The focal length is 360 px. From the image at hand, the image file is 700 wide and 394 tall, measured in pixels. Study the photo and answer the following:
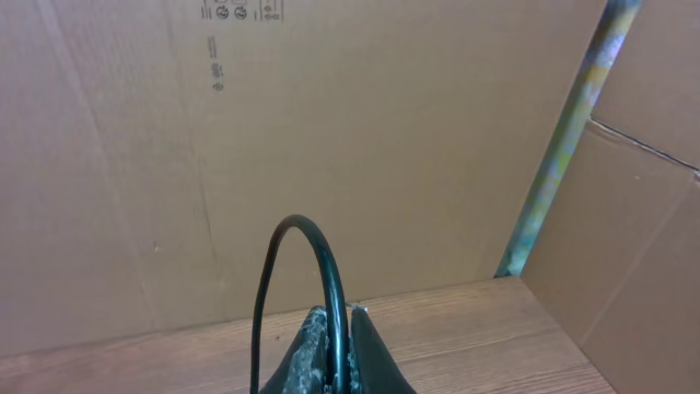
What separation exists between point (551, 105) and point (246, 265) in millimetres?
667

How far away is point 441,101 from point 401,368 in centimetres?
51.9

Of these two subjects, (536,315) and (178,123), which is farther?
(536,315)

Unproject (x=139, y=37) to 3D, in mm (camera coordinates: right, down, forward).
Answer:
(-276, -210, 469)

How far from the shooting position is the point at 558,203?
779mm

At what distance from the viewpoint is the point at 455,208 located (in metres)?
0.757

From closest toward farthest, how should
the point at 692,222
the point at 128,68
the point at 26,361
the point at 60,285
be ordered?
the point at 128,68 < the point at 692,222 < the point at 60,285 < the point at 26,361

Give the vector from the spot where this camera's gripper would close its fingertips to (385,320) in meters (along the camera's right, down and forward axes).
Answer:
(0.088, 0.246, 0.704)

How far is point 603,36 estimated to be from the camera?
2.023ft

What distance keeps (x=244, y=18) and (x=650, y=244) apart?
0.736 metres

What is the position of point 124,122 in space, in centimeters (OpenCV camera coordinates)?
(-32.8, -10.8, 52.0)

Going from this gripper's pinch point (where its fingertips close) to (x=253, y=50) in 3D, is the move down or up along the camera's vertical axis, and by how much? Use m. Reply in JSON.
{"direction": "up", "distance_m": 0.242}

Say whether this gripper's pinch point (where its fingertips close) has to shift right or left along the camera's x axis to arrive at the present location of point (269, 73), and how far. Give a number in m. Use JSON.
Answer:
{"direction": "left", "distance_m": 0.115}

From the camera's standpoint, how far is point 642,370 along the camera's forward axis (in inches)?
24.68

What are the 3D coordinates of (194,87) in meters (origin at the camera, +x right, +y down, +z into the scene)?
(-0.223, -0.158, 0.517)

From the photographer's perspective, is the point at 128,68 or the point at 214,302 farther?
the point at 214,302

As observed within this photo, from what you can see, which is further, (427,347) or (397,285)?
(397,285)

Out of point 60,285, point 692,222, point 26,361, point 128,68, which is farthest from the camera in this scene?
point 26,361

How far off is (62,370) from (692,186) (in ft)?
3.710

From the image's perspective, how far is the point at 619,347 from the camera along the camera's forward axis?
2.182 ft

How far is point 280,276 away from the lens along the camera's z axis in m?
0.747

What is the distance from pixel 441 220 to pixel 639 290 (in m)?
0.362

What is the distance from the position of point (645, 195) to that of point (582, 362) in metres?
0.371

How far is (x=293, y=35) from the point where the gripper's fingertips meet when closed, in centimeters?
49.5

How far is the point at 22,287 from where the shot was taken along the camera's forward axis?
628mm

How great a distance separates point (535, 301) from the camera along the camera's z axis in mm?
855

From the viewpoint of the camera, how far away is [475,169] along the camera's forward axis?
0.709 metres
